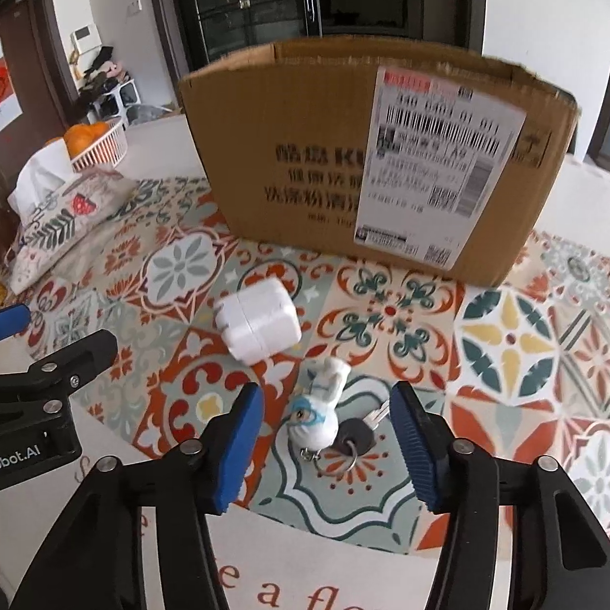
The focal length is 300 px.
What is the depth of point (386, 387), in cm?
17.7
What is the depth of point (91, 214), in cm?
28.4
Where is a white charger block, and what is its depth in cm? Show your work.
Pixel: (258, 322)
Edges: (223, 339), (293, 304)
Span in pixels = √((293 − 223)² + (339 − 304)²) = 78 px
True span ≈ 4.3 cm
Distance from the camera = focal length × true span ÷ span in pixels = 300 × 4.3 ÷ 78 = 16.5 cm
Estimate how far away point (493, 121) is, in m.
0.108
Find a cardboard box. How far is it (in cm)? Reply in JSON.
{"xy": [285, 123], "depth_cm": 14.7}
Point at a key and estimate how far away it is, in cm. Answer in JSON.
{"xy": [355, 430], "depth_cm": 16.0}
